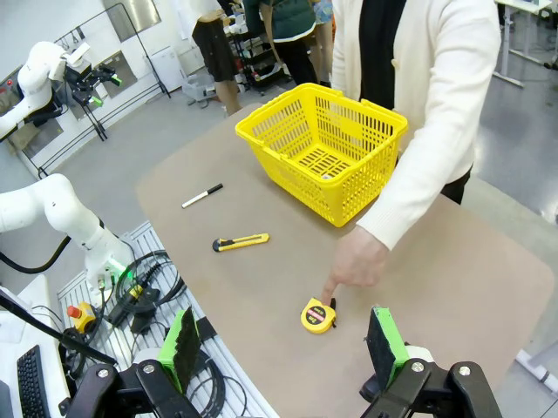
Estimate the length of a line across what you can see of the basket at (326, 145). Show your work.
Real size ≈ 27.3 cm
Edges: (286, 189), (351, 100)
Apparent size = sqrt((351 - 286)^2 + (189 - 100)^2) = 110 px
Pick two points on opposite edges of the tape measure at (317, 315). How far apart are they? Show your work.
Real size ≈ 6.5 cm
Edges: (301, 315), (335, 315)
Apparent size = 335 - 301 = 34 px
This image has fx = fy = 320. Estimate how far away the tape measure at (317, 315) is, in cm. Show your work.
Distance from the camera = focal length * real size / apparent size = 320 * 6.5 / 34 = 61.2 cm
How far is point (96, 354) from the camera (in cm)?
63.5
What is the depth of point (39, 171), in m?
3.389
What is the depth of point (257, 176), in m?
0.913
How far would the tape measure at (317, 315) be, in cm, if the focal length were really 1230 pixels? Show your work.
Distance from the camera = focal length * real size / apparent size = 1230 * 6.5 / 34 = 235.1 cm
